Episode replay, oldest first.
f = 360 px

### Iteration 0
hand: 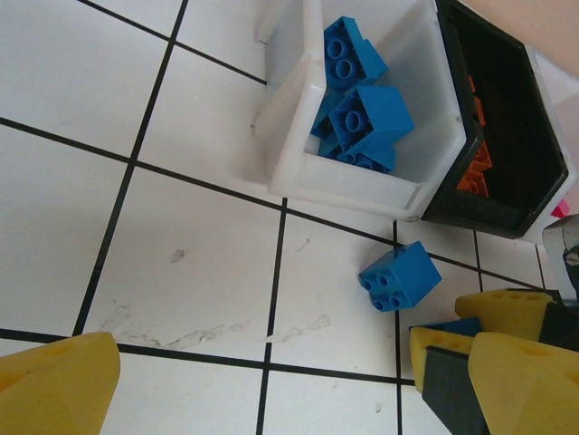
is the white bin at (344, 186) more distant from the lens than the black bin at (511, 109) nope
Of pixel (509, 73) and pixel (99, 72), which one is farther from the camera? pixel (509, 73)
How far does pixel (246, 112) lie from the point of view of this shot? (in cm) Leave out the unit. 25.8

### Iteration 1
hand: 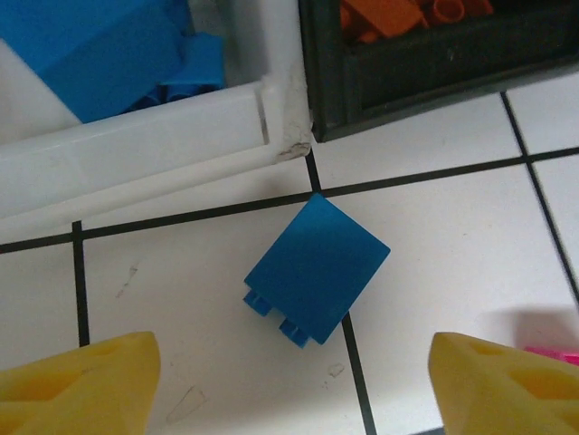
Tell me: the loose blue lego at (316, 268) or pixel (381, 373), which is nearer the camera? loose blue lego at (316, 268)
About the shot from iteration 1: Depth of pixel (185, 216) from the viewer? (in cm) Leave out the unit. 14.8
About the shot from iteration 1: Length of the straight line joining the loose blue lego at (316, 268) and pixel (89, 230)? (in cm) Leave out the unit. 9.5
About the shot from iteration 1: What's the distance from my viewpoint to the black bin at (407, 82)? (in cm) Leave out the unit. 12.0
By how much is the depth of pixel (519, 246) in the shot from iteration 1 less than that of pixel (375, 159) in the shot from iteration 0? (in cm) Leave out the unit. 10.0
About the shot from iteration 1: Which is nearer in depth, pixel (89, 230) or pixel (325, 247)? pixel (325, 247)
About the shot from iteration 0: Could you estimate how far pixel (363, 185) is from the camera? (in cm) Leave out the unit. 23.2
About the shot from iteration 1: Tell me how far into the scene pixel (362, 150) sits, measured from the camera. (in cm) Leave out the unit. 16.0
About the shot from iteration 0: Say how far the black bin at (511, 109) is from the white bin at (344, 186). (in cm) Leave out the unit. 21.2
